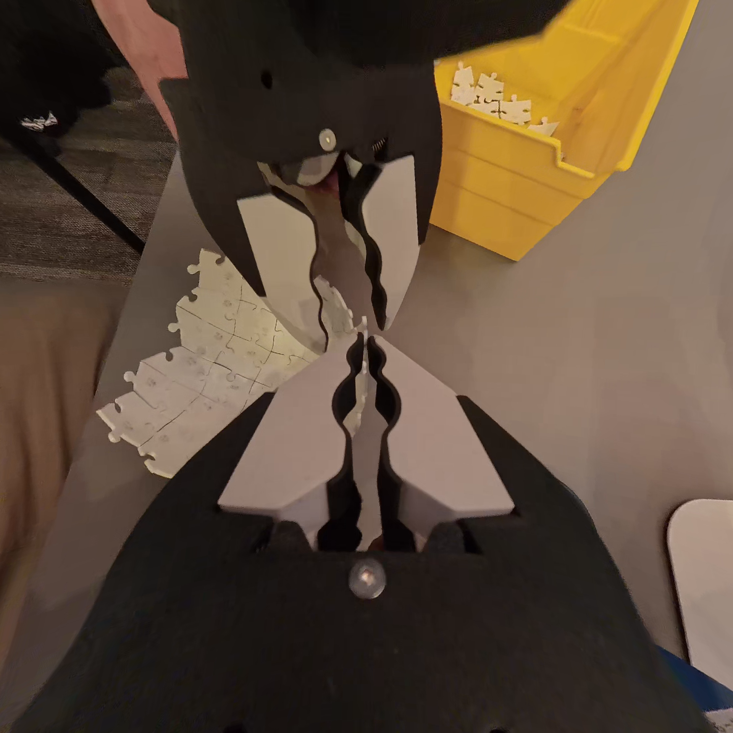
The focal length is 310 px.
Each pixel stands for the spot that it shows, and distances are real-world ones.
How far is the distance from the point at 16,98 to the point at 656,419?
6.436 feet

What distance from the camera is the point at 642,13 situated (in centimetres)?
23.2

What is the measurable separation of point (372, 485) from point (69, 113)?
185.9 cm

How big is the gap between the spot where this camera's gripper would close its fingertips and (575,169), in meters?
0.144

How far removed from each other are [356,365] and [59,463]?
0.830 feet

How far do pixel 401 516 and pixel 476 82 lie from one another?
411mm

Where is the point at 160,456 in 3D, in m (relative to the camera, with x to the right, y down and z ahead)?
(-0.106, 0.046, 0.159)

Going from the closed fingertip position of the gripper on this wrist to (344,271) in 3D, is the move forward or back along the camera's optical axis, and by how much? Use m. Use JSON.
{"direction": "forward", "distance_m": 0.100}

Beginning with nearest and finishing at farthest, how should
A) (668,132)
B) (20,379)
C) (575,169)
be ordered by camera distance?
1. (575,169)
2. (20,379)
3. (668,132)

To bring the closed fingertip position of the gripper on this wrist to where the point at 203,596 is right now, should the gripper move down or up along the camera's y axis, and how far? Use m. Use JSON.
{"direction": "down", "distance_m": 0.050}

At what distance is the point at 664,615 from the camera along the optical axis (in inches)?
7.48

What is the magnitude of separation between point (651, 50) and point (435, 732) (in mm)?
347

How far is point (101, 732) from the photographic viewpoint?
0.036m

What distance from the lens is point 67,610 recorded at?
189mm

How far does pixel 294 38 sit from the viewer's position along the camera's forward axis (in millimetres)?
87

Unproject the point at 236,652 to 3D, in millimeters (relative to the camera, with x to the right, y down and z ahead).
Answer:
(-18, 39, 42)

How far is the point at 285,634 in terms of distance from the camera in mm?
43

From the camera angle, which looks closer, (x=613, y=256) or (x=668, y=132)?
(x=613, y=256)

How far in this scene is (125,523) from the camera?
202mm

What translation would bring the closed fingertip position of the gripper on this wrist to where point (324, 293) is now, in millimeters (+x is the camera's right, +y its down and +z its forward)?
(-25, -28, 25)

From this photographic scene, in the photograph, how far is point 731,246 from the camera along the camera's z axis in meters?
0.260

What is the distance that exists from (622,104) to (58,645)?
0.487 metres

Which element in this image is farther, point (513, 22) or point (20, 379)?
point (20, 379)

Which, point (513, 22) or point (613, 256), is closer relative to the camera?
point (513, 22)

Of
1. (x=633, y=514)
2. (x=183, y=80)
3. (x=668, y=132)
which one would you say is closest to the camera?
(x=183, y=80)

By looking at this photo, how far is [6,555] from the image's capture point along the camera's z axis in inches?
7.88

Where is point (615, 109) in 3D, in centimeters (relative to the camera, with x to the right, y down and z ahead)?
(16.7, -17.3, 20.7)
